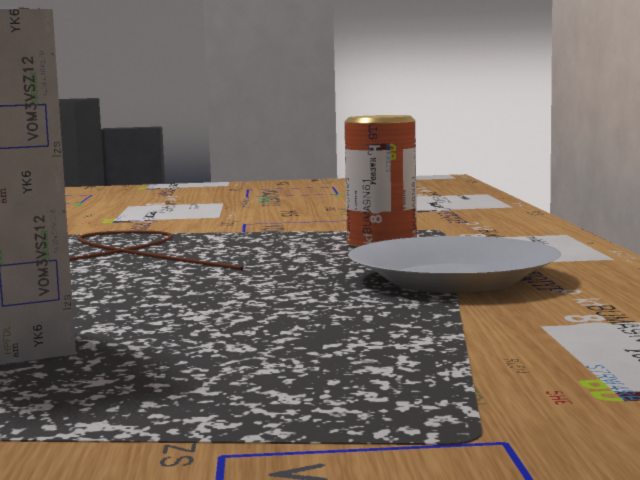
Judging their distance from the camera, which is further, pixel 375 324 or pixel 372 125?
pixel 372 125

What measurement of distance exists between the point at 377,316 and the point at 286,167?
8.144 ft

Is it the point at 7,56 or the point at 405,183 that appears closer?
the point at 7,56

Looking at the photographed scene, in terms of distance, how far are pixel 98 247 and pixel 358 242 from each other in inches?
10.20

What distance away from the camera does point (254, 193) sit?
1423 millimetres

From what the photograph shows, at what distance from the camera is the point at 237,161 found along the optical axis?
123.22 inches

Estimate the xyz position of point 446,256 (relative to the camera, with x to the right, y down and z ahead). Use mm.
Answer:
(106, 14, 846)

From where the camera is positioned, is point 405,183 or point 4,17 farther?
point 405,183

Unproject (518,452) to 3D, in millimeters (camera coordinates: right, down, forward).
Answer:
(85, 91, 433)

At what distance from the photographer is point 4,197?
22.55 inches

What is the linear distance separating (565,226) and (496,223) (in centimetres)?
7.4

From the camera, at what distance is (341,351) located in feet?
1.955

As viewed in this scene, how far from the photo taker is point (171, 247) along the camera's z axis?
98.0cm

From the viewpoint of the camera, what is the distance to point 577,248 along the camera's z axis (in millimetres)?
920

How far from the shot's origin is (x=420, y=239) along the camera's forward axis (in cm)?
86.4

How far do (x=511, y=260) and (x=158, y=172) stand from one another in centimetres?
313.2

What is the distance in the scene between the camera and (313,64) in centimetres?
309.6
